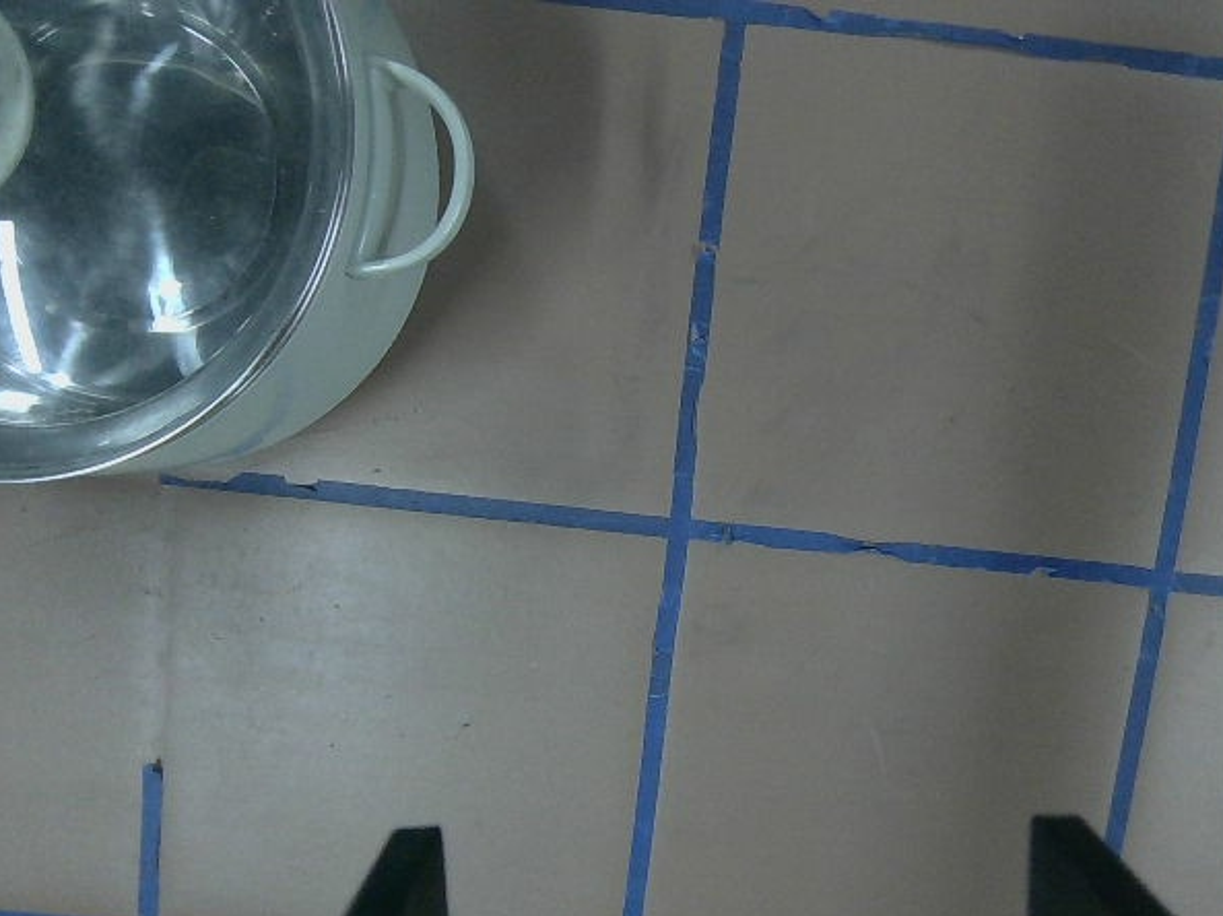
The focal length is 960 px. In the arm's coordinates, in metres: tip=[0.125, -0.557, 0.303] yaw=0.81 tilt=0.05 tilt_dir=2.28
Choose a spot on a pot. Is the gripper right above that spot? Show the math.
Pot: at (223, 221)
Spot straight below the gripper: (684, 578)
Offset right in the image ≈ -0.189 m
Offset up in the image ≈ 0.161 m
Image right, in the arm's axes = (cos(yaw), sin(yaw)) = (cos(0.81), sin(0.81)) = (0.689, 0.724)
Image up, in the arm's axes = (-sin(yaw), cos(yaw)) = (-0.724, 0.689)
Move = offset right × image right + offset up × image up = -0.189 × (0.689, 0.724) + 0.161 × (-0.724, 0.689) = (-0.247, -0.026) m
Goal = tip + move = (0.125, -0.557) + (-0.247, -0.026) = (-0.122, -0.583) m
Distance to move = √((-0.247)² + (-0.026)²) = 0.248 m
Lined up (within 0.02 m)? 0.248 ≥ 0.02, so no
